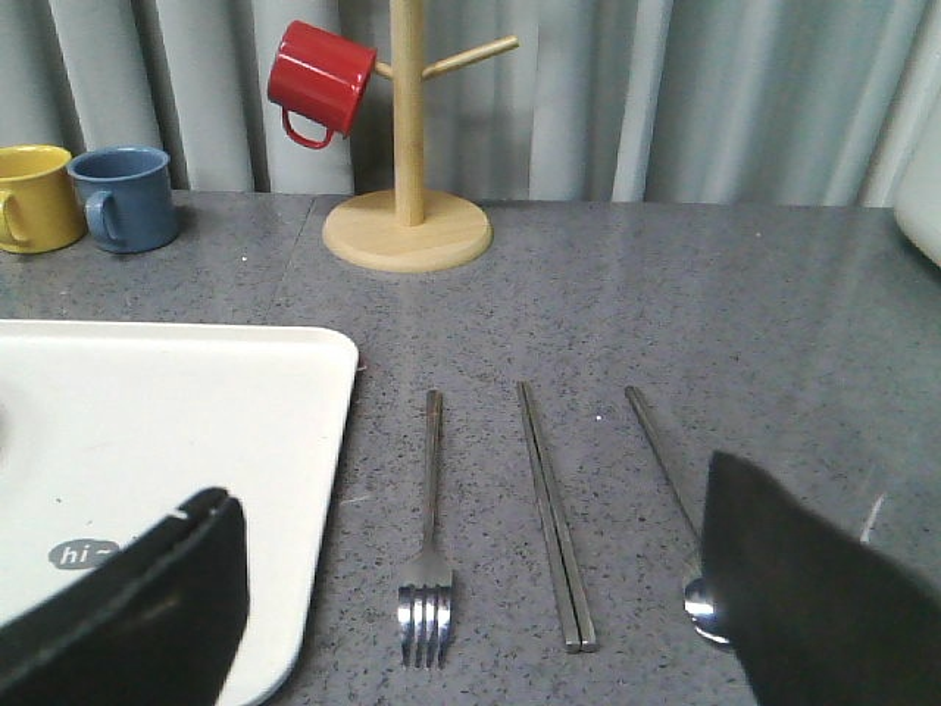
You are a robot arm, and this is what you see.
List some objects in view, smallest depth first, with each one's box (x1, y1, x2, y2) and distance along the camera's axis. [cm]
metal chopstick: [516, 381, 598, 653], 32.0 cm
silver fork: [397, 390, 453, 668], 32.9 cm
white tray: [0, 321, 357, 706], 42.1 cm
red mug: [268, 21, 376, 149], 55.8 cm
blue mug: [68, 146, 178, 253], 57.0 cm
yellow mug: [0, 144, 85, 253], 58.1 cm
wooden mug rack: [323, 0, 519, 272], 63.0 cm

